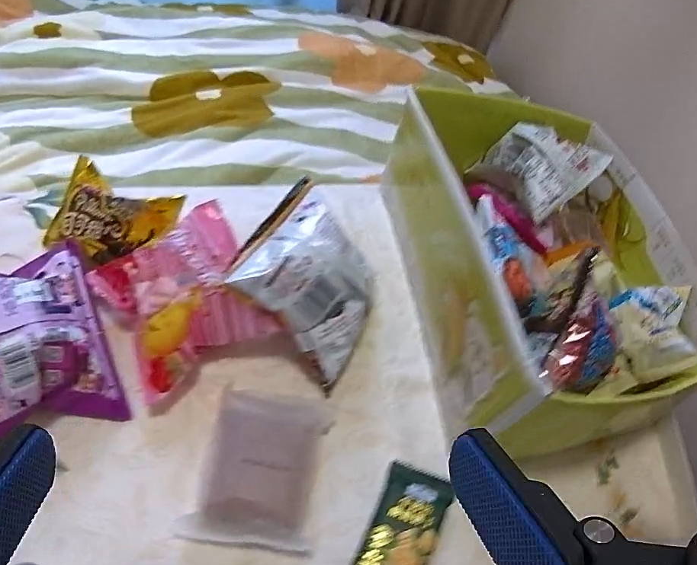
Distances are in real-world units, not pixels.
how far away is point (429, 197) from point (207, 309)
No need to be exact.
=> approx. 8in
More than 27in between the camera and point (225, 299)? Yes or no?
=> no
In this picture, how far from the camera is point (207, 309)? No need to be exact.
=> approx. 12in
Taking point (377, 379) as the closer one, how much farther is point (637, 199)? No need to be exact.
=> approx. 3in
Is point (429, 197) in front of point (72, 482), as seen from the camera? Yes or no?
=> no
